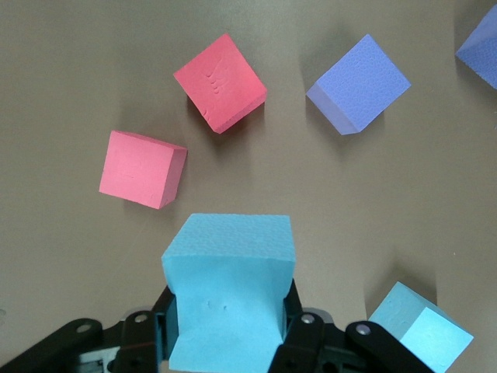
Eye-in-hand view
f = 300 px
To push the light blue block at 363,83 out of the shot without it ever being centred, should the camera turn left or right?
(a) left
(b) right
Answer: a
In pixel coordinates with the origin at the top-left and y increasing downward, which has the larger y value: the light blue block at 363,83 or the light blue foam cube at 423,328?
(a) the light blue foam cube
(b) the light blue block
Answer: a
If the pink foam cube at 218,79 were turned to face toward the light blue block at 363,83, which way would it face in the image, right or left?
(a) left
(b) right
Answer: b
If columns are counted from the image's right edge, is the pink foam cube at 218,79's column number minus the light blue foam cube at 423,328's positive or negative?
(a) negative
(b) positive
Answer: b
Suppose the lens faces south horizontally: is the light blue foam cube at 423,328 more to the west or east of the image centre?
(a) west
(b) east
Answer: a
